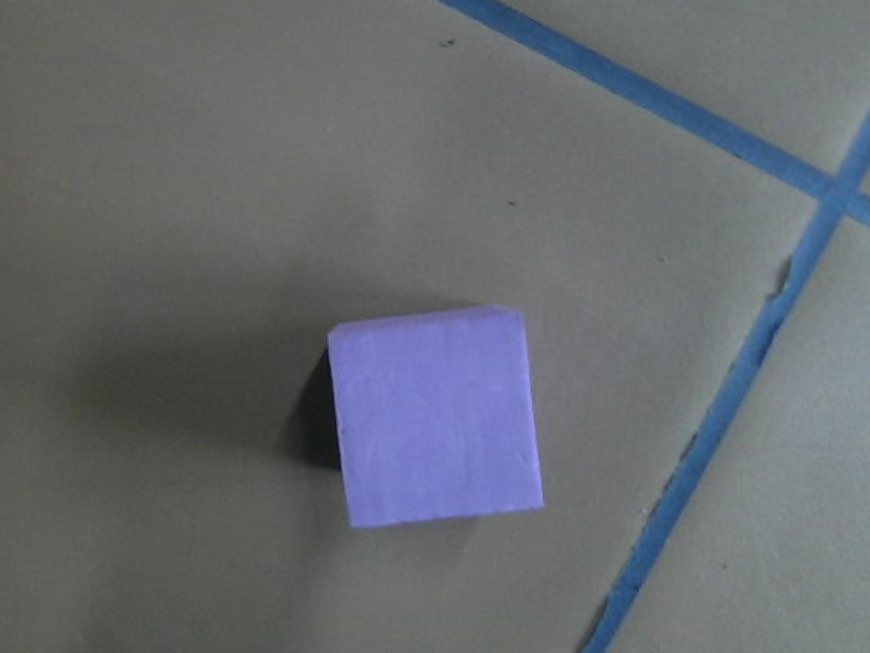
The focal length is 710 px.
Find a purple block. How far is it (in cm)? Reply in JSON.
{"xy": [430, 387], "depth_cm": 21.3}
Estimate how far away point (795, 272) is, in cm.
27.1
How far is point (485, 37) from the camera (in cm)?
26.8
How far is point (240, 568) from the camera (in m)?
0.279
